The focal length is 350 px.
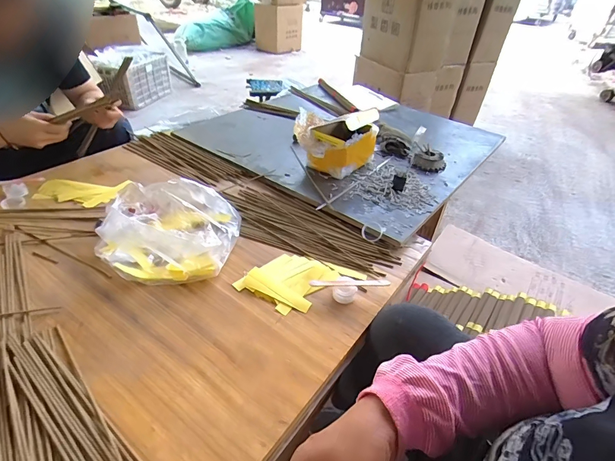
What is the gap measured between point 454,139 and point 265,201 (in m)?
0.628

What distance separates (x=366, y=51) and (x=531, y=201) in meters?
1.143

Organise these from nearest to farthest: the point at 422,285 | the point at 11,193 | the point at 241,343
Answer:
the point at 241,343 < the point at 11,193 < the point at 422,285

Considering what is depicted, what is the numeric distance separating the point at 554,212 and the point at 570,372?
1518mm

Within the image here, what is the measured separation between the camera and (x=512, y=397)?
0.302 meters

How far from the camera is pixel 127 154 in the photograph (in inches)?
34.22

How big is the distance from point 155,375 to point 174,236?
178mm

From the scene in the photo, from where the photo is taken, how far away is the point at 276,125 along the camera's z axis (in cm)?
102.8

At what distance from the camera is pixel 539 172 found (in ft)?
6.060

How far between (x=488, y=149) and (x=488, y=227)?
0.573 meters

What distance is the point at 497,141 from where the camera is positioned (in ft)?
3.318

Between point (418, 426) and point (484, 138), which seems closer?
point (418, 426)

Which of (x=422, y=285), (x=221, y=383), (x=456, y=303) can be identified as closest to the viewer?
(x=221, y=383)

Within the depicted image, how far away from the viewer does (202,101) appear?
2446mm

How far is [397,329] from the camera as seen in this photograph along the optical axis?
47.8cm

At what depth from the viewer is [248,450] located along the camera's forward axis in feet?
1.222

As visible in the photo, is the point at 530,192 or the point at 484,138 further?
the point at 530,192

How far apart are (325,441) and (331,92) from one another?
3.864 ft

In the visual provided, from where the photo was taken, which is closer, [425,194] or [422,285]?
[425,194]

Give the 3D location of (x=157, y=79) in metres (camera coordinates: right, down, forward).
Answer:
(-0.990, -0.994, 2.340)

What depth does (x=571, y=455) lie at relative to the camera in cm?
20.9

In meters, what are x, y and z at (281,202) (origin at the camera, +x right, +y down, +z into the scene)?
(-0.053, -0.057, 0.728)

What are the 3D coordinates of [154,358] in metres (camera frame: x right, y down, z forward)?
(-0.194, 0.161, 0.447)
